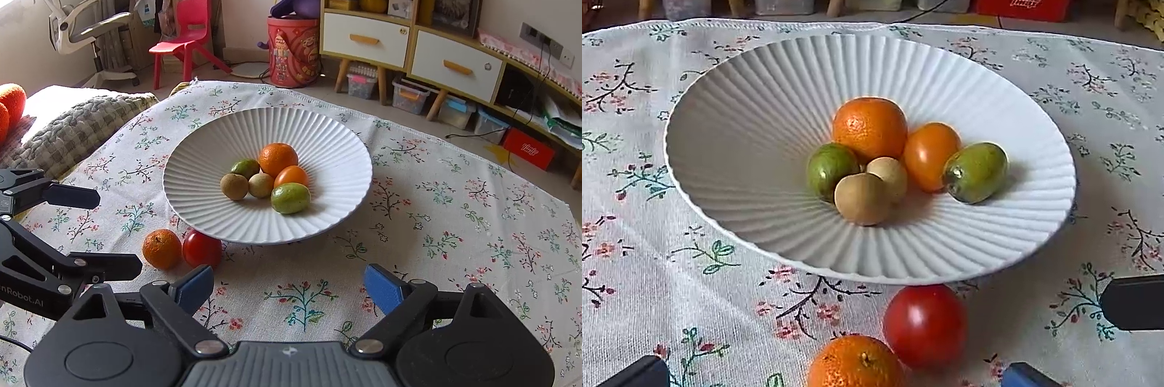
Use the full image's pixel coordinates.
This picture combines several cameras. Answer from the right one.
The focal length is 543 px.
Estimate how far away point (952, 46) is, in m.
0.438
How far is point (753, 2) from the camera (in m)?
1.163
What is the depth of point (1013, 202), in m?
0.256
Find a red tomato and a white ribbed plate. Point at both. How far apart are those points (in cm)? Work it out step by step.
Red tomato: at (925, 325), depth ≈ 20.3 cm
White ribbed plate: at (736, 137), depth ≈ 28.2 cm
Gap in the image plane ≈ 12.4 cm
Depth gap = 28.2 - 20.3 = 7.9 cm
Total distance = sqrt(gap in the image plane^2 + depth gap^2) = sqrt(12.4^2 + 7.9^2) = 14.7 cm
